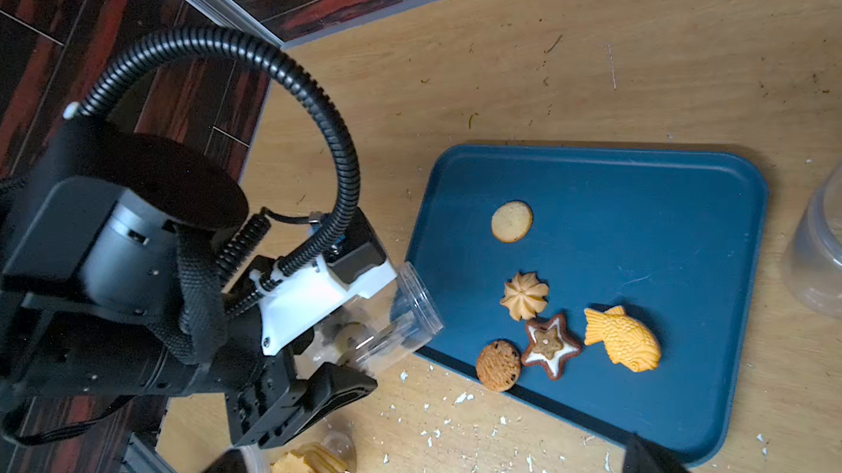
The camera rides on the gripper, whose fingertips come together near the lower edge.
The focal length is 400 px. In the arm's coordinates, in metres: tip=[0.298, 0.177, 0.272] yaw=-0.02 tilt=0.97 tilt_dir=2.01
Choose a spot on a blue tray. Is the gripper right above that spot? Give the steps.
Blue tray: at (656, 234)
Spot straight below the gripper: (622, 430)
Error right in the picture ≈ 0.047 m
Error up in the picture ≈ 0.138 m
Picture right, in the arm's axes = (cos(yaw), sin(yaw)) = (cos(-0.02), sin(-0.02)) = (1.000, -0.020)
Picture up, in the arm's axes = (-sin(yaw), cos(yaw)) = (0.020, 1.000)
Move = error right × picture right + error up × picture up = 0.047 × (1.000, -0.020) + 0.138 × (0.020, 1.000) = (0.050, 0.137) m
Target = tip + move = (0.298, 0.177) + (0.050, 0.137) = (0.348, 0.314) m
Length of the move = √(0.050² + 0.137²) = 0.146 m
Lined up (within 0.02 m)? 0.146 ≥ 0.02, so no
